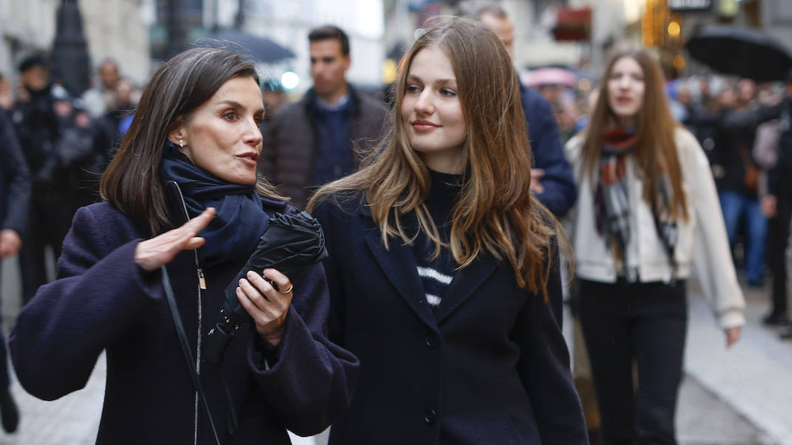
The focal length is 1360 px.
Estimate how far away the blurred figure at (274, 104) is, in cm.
1210.9
